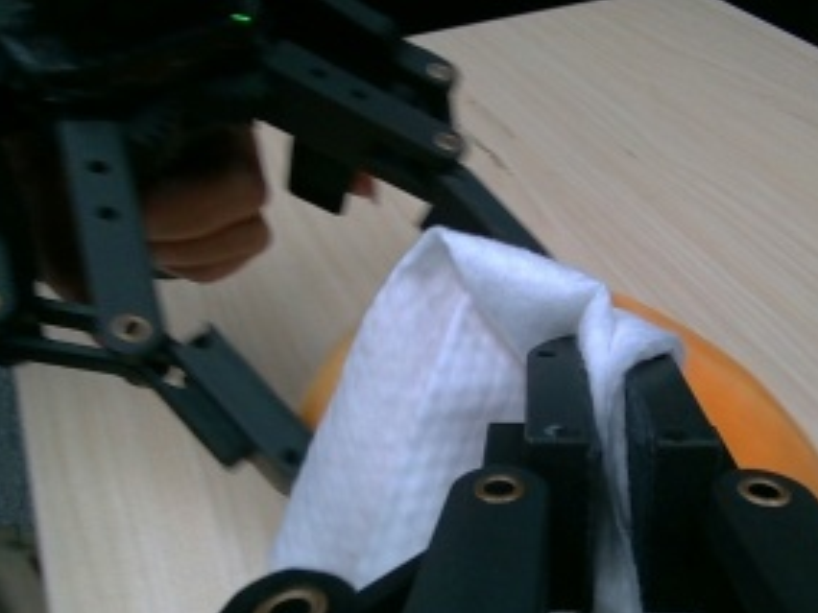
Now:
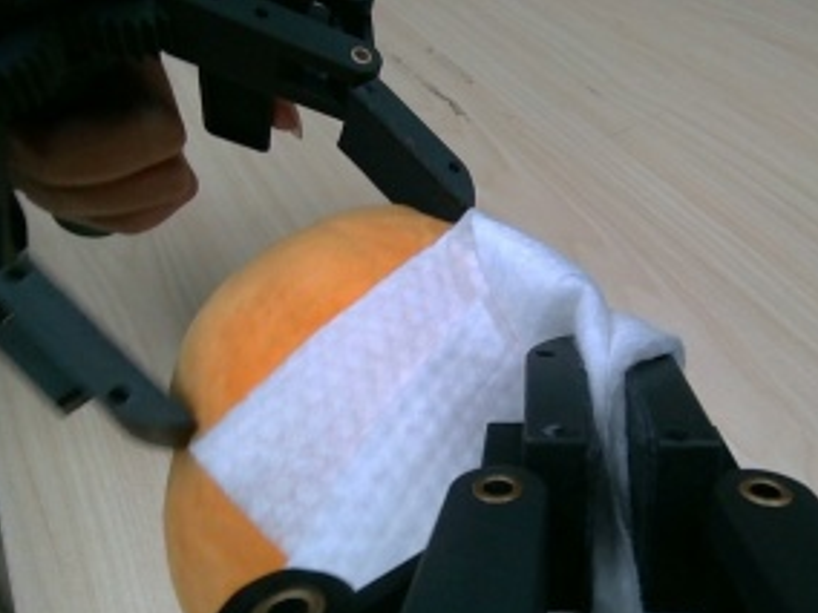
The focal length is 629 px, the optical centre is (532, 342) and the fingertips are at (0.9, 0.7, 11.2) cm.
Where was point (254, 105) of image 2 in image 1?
[336, 173]
